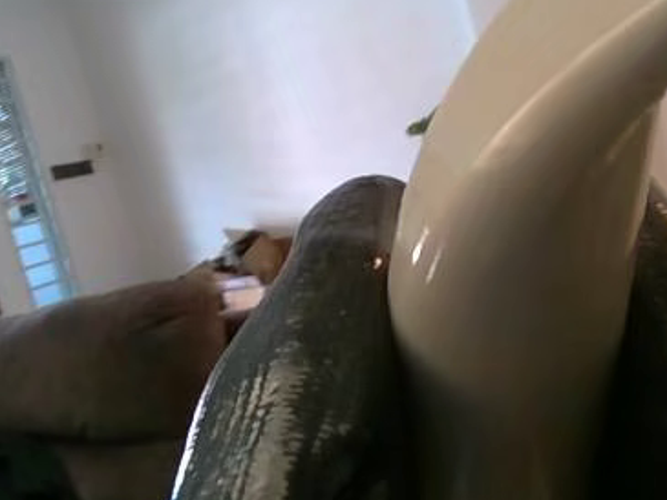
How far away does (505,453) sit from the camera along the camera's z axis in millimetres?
65

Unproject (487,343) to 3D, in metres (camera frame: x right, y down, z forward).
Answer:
(0.012, 0.008, 0.060)

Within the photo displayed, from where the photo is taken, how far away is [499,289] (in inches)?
2.22

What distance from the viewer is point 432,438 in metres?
0.069

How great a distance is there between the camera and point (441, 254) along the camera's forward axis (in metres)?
0.059

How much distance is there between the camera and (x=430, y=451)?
0.070m

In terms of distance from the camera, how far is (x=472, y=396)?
6.3 centimetres

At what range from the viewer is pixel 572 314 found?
58mm

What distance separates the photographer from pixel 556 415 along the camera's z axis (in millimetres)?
64

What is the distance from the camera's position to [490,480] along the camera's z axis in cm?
6.7
